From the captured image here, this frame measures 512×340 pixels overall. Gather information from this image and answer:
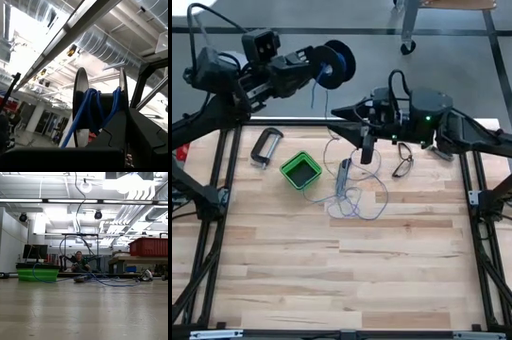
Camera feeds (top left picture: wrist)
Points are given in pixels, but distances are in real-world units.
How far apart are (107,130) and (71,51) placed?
12.125 feet

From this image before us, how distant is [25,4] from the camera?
7.915 ft

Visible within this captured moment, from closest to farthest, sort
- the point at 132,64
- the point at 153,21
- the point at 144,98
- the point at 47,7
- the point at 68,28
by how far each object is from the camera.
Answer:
the point at 144,98 < the point at 68,28 < the point at 153,21 < the point at 47,7 < the point at 132,64

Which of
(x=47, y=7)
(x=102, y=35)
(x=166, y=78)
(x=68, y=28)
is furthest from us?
(x=102, y=35)

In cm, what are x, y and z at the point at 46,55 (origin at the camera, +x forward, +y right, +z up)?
(288.7, -61.3, 47.4)

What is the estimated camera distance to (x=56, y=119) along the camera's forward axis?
5.387m

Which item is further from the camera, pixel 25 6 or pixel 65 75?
pixel 65 75

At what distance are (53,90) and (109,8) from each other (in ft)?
15.891

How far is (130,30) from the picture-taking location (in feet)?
8.548

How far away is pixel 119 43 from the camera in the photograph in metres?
2.889

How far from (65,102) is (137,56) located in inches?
132.78

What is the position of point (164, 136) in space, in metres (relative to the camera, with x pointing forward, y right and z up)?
(0.062, 0.032, -0.021)

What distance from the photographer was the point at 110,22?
2.623m

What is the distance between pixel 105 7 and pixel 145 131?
4.593 ft

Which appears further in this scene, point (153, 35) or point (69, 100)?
point (69, 100)

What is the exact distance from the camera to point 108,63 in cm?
301.6

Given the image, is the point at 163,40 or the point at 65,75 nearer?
the point at 163,40

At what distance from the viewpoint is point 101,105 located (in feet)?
0.374

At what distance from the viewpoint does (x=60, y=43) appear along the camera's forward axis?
221.9cm

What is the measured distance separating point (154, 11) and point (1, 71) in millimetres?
5377

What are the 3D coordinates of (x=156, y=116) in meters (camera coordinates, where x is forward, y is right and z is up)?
(4.283, 1.987, -0.913)

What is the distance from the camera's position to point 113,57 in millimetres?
2856

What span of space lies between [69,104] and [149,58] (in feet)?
11.237
